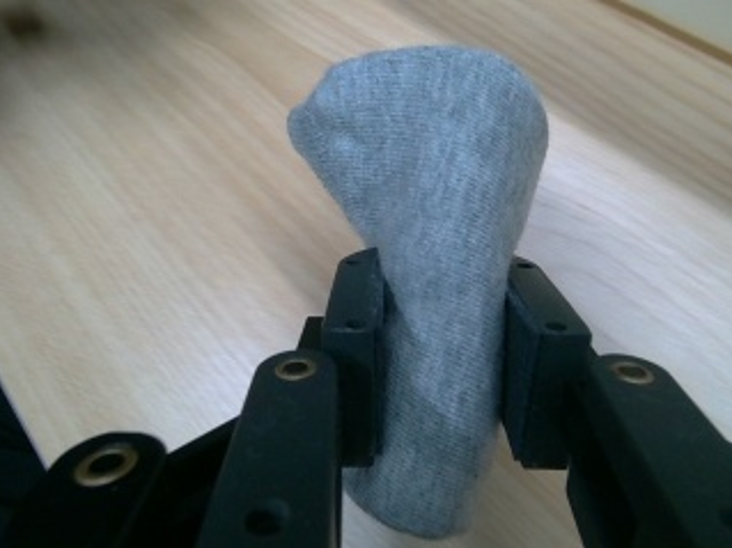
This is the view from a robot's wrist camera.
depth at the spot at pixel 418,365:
83 millimeters
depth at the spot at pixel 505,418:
84 millimeters
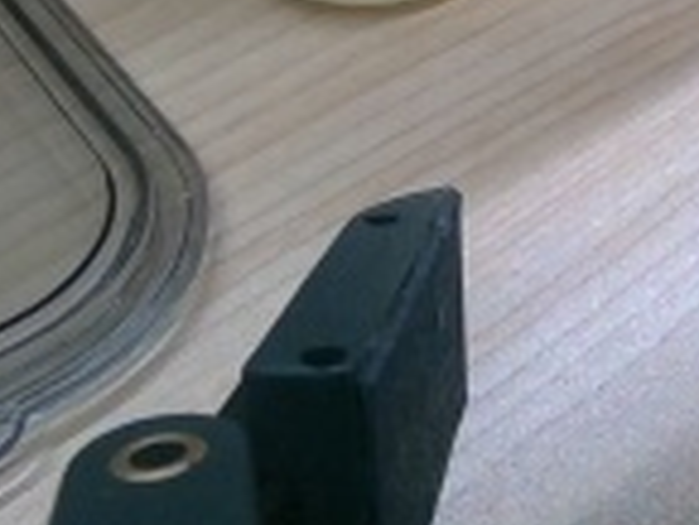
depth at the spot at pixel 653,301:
140 millimeters
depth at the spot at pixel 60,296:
153 millimeters
